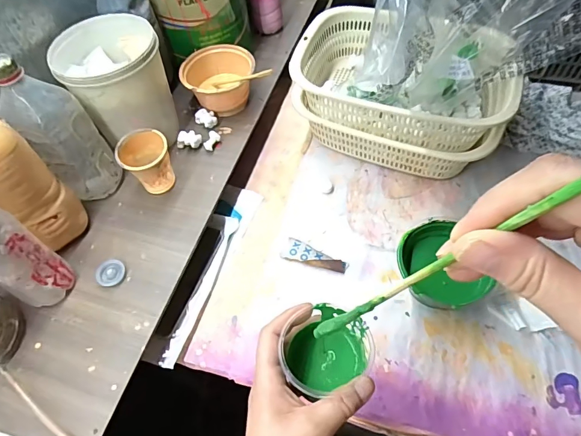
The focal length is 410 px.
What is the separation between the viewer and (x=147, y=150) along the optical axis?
0.575 metres

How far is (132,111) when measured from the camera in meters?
0.538

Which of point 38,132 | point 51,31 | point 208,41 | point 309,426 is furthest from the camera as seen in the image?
point 208,41

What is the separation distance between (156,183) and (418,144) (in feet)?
1.204

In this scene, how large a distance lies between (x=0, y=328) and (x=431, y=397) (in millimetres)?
482

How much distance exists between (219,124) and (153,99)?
0.120 m

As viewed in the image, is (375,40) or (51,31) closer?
(51,31)

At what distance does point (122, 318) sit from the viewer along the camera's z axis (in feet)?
1.557

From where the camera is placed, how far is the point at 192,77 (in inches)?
25.09

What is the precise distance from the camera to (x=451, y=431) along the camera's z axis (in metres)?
0.443

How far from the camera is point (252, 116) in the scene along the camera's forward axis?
2.150ft

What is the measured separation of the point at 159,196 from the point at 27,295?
0.652ft

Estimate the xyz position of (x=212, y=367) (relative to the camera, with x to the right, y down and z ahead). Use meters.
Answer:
(-0.096, 0.183, 0.499)

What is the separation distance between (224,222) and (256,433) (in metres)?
0.362

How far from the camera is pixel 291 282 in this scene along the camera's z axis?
1.788 ft

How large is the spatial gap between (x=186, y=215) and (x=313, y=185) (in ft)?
0.654

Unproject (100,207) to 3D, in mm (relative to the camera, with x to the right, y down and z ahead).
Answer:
(-267, -15, 569)

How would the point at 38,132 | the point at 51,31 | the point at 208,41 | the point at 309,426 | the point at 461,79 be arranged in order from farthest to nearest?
the point at 208,41
the point at 461,79
the point at 51,31
the point at 38,132
the point at 309,426

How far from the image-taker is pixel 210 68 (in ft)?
2.179

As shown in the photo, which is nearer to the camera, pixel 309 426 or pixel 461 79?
pixel 309 426

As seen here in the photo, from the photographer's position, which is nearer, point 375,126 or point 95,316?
point 95,316

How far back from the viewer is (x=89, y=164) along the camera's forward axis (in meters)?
0.524

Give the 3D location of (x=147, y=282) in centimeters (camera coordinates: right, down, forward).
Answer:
(-17.6, 7.9, 50.1)
